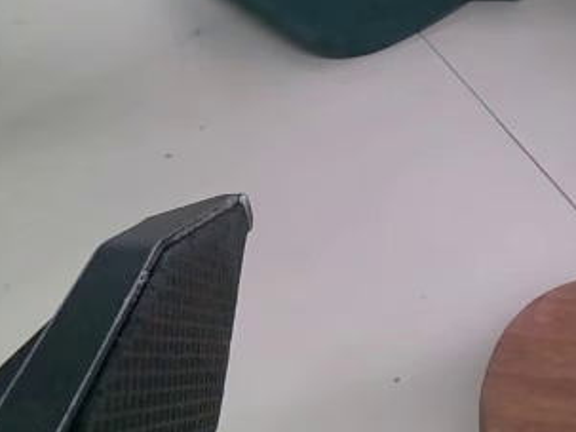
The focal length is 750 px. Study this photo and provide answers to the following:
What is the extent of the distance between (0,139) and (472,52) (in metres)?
0.27

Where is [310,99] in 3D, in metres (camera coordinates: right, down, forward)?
(0.014, -0.065, 0.419)

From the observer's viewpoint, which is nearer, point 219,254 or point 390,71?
point 219,254

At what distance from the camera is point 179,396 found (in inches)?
3.11

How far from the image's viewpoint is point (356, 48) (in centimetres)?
44.0

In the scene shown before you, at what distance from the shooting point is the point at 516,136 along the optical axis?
15.95 inches

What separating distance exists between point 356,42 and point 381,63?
19mm

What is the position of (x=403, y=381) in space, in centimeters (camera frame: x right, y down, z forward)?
(4.8, 6.8, 30.8)

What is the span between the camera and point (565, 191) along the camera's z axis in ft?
1.25

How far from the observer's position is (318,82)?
42.8 cm

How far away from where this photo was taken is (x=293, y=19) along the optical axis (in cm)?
43.4

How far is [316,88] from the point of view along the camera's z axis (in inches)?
16.74

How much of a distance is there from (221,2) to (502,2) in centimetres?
18.9

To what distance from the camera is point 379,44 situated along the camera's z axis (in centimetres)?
44.8

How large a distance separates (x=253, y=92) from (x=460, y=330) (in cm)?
17.8

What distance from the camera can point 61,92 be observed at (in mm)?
408

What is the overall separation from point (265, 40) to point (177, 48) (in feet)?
0.17

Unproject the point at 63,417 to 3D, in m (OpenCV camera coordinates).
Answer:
(-0.017, 0.016, 0.062)

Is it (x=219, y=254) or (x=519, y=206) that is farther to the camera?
(x=519, y=206)

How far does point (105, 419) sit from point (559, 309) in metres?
0.29
